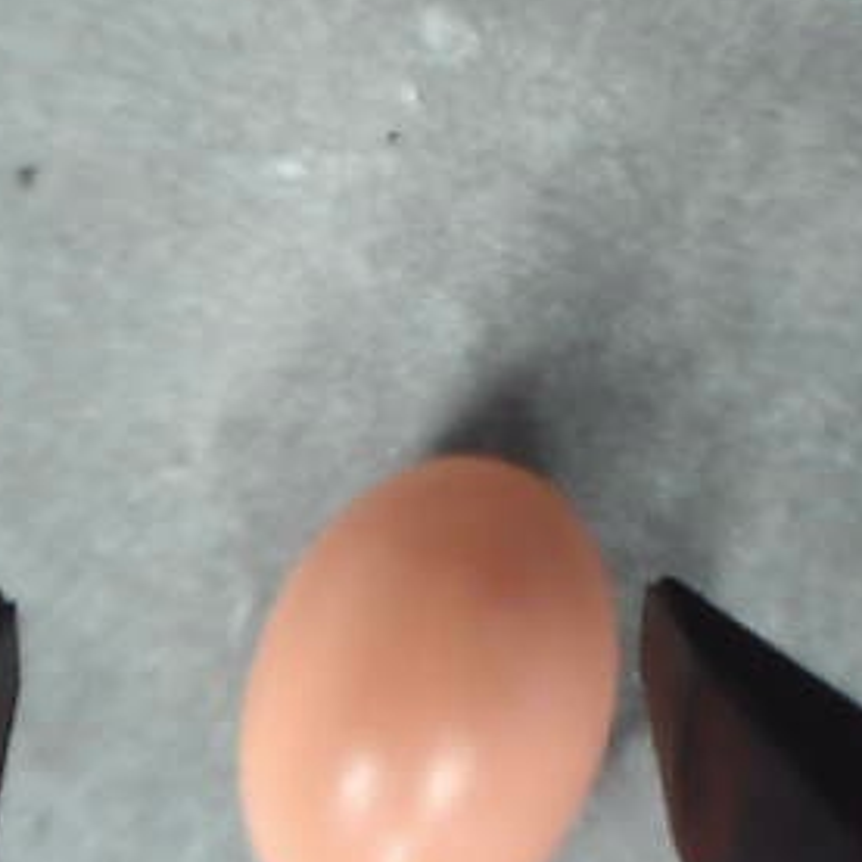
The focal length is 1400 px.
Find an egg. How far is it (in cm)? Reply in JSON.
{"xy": [427, 698], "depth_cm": 15.4}
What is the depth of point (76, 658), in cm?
20.3
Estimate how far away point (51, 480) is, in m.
0.208
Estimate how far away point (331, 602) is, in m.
0.164
